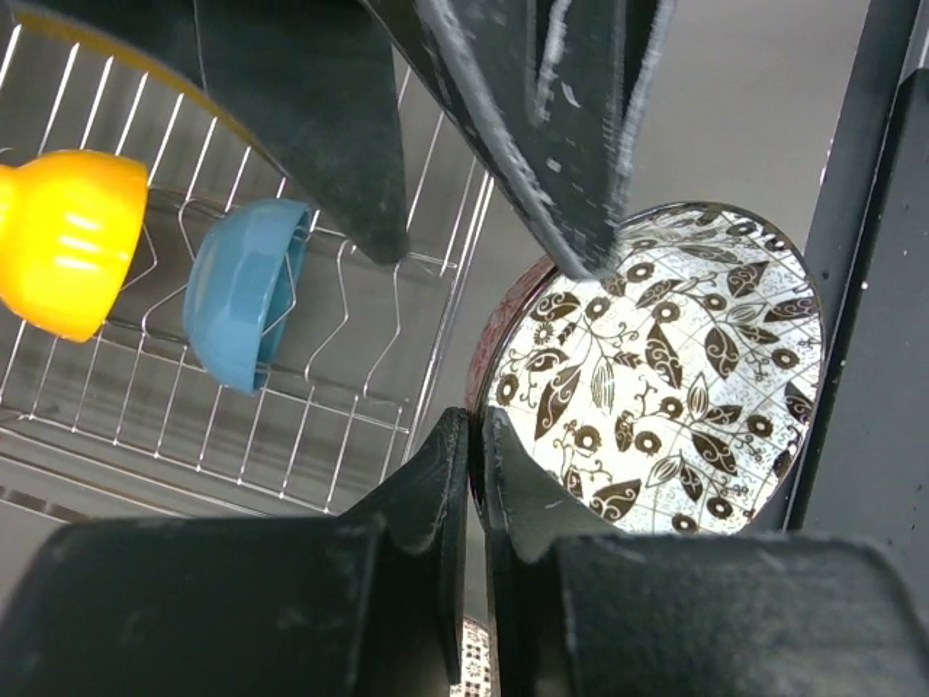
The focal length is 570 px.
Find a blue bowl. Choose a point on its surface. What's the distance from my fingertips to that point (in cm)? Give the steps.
Where the fingertips would meet: pixel (475, 422), depth ≈ 14.9 cm
Blue bowl: pixel (247, 312), depth ≈ 29.4 cm
Forward = object depth - fingertip depth = 29.4 - 14.9 = 14.5 cm
Right of the fingertips ≈ -11.8 cm
Down from the fingertips ≈ -3.8 cm
Straight-line distance = √(forward² + right² + down²) = √(14.5² + (-11.8)² + (-3.8)²) = 19.1 cm
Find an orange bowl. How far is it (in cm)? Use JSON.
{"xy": [66, 240], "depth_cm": 28.8}
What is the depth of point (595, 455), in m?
0.175
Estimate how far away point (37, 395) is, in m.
0.396
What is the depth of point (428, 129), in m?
0.395
